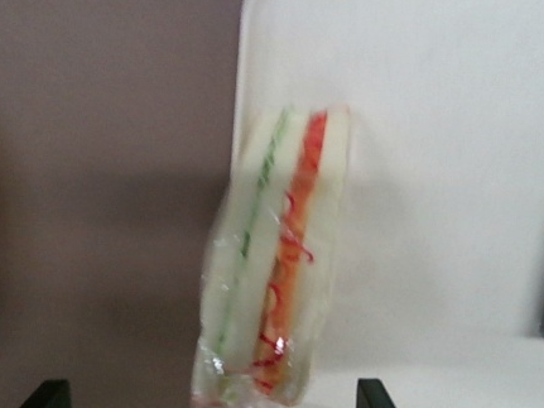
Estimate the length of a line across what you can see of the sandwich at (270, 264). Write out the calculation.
Physical size: about 5.6 cm
Edge pixels: (208, 255), (334, 274)
Size in pixels = sqrt((334 - 208)^2 + (274 - 255)^2) = 127 px
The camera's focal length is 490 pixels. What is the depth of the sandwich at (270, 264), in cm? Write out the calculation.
Depth = focal length * physical size / size in pixels = 490 * 5.6 / 127 = 21.6 cm
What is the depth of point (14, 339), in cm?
33.6
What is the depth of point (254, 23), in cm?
25.1
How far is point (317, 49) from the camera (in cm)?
24.8
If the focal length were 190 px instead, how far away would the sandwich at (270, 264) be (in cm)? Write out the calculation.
Depth = focal length * physical size / size in pixels = 190 * 5.6 / 127 = 8.4 cm
